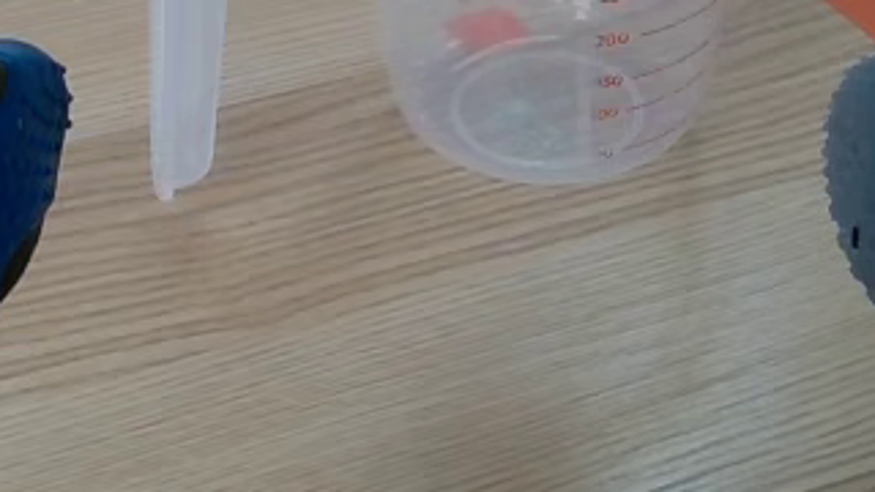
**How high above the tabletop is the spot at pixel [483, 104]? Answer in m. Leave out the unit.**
0.024

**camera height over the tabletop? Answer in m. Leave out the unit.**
0.171

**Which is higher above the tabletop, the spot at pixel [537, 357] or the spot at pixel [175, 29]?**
spot at pixel [175, 29]

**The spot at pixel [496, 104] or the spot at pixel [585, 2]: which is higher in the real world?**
spot at pixel [585, 2]

